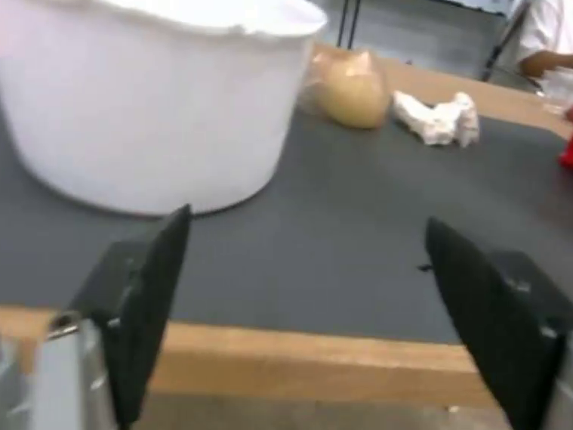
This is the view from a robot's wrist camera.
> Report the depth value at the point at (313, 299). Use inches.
about 7.9 in
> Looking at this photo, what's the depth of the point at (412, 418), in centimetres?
about 112.5 cm
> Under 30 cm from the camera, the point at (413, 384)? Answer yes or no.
yes
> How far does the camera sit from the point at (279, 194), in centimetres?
about 27.4 cm
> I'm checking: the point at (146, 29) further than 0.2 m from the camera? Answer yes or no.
no
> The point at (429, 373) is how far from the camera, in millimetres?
about 189 mm
